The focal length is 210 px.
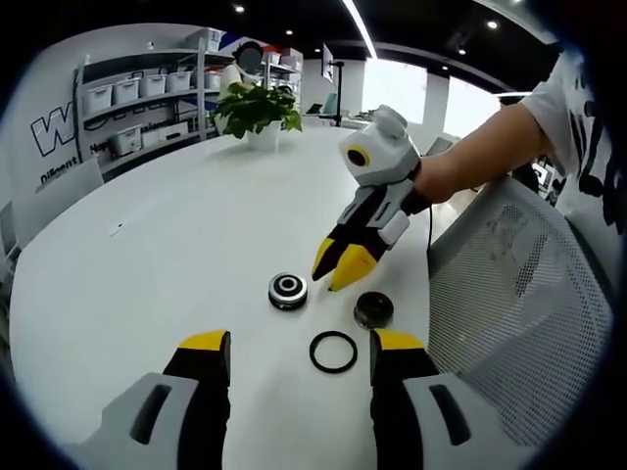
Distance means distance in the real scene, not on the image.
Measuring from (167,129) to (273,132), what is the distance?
6.326 feet

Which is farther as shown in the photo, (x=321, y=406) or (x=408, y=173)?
(x=408, y=173)

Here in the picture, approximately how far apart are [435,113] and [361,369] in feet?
17.68

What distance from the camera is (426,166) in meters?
0.20

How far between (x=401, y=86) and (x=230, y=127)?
494.4cm

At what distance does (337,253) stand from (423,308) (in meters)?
0.13

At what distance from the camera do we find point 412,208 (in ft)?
0.68

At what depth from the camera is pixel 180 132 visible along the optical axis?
1.87 meters

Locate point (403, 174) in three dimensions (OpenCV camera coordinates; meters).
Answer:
(0.092, -0.064, 0.187)

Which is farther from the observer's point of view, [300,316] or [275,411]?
[300,316]

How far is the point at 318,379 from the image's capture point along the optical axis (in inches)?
6.13

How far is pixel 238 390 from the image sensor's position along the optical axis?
5.49 inches

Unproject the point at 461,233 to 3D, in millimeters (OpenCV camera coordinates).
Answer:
(236, -8, 263)

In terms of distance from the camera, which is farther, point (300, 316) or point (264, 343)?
point (300, 316)

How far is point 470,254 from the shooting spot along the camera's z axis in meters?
0.23

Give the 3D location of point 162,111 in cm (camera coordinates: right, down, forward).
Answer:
(-188.9, -162.1, 175.4)

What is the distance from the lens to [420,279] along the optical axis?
0.858 ft

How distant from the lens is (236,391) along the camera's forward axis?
0.453 ft

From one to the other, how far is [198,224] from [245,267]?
154 mm

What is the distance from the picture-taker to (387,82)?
145.20 inches

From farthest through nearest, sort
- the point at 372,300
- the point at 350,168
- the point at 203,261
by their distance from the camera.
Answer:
the point at 203,261, the point at 350,168, the point at 372,300

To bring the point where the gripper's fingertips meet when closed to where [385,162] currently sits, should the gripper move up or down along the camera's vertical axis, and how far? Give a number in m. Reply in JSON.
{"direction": "up", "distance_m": 0.134}

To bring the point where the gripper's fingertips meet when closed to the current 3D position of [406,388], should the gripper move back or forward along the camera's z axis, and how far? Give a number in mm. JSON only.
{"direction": "back", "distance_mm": 64}

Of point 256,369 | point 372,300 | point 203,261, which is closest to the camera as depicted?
point 256,369

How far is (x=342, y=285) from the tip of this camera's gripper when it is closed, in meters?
0.08

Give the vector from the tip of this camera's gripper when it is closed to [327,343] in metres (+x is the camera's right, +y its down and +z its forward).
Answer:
(0.013, 0.045, 0.071)

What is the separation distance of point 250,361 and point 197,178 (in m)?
0.55
